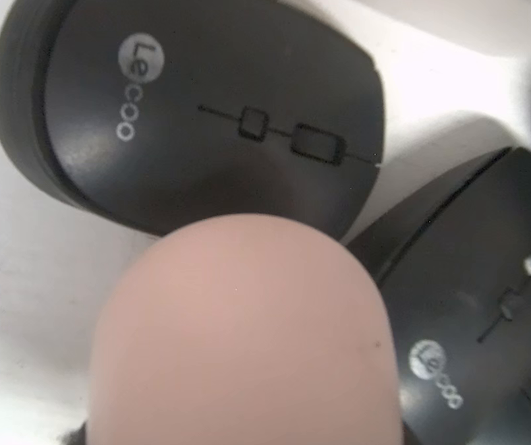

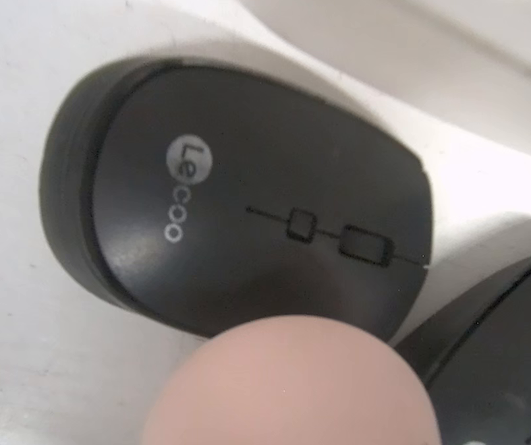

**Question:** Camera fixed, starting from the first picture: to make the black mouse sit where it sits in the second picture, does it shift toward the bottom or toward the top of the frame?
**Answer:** toward the bottom

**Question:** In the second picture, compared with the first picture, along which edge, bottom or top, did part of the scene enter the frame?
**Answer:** top

